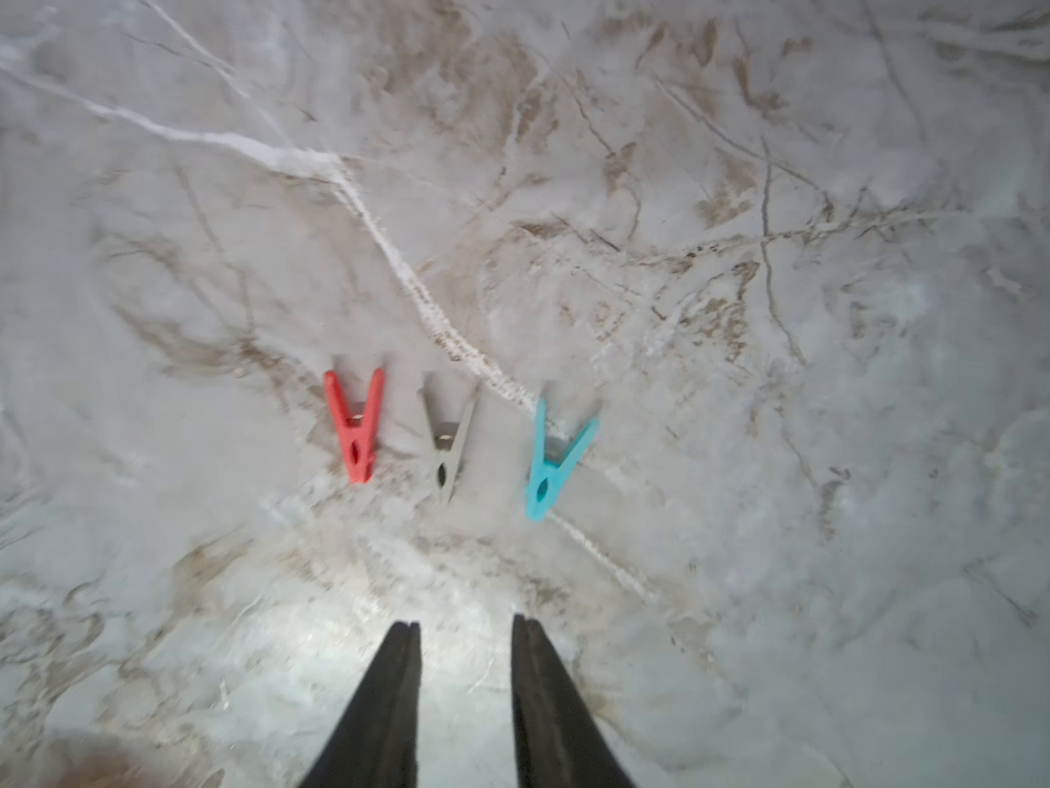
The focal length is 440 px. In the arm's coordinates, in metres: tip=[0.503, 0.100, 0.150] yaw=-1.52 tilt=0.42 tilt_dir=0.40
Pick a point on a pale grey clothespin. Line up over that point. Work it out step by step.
Pale grey clothespin: at (443, 461)
Spot straight below the gripper: (509, 477)
Error right in the image: about -0.032 m
Error up in the image: about 0.009 m
Image right, in the arm's axes = (cos(yaw), sin(yaw)) = (cos(-1.52), sin(-1.52)) = (0.051, -0.999)
Image up, in the arm's axes = (-sin(yaw), cos(yaw)) = (0.999, 0.051)
Move = error right * image right + error up * image up = -0.032 * (0.051, -0.999) + 0.009 * (0.999, 0.051) = (0.007, 0.032) m
New position = tip + move = (0.503, 0.100) + (0.007, 0.032) = (0.510, 0.132) m
Distance to move = sqrt(0.007^2 + 0.032^2) = 0.033 m
Lined up to begin with (within 0.02 m)? 0.033 >= 0.02, so no
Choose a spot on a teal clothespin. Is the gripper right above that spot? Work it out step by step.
Teal clothespin: at (548, 474)
Spot straight below the gripper: (509, 477)
Error right in the image: about 0.020 m
Error up in the image: about 0.005 m
Image right, in the arm's axes = (cos(yaw), sin(yaw)) = (cos(-1.52), sin(-1.52)) = (0.051, -0.999)
Image up, in the arm's axes = (-sin(yaw), cos(yaw)) = (0.999, 0.051)
Move = error right * image right + error up * image up = 0.020 * (0.051, -0.999) + 0.005 * (0.999, 0.051) = (0.006, -0.020) m
New position = tip + move = (0.503, 0.100) + (0.006, -0.020) = (0.509, 0.080) m
Distance to move = sqrt(0.006^2 + (-0.020)^2) = 0.021 m
Lined up (within 0.02 m)? 0.021 >= 0.02, so no
